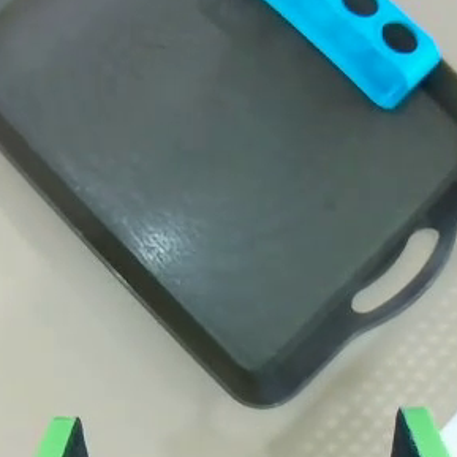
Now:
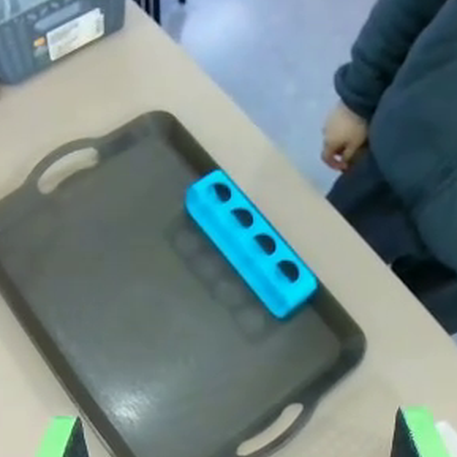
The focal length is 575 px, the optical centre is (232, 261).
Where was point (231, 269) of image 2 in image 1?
[307, 47]
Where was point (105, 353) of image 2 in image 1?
[140, 184]
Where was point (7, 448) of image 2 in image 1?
[14, 348]
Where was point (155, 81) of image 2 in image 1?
out of view
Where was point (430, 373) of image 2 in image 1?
out of view
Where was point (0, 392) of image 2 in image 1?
out of view
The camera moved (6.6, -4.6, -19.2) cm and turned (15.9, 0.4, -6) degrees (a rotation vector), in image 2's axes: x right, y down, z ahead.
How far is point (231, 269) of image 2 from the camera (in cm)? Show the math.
Same point in image 1: (307, 47)
Lens distortion: too large to triangulate
Estimated depth ≈ 64.1 cm
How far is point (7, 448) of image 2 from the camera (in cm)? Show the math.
Same point in image 1: (14, 348)
Lens distortion: too large to triangulate
Estimated depth ≈ 54.9 cm
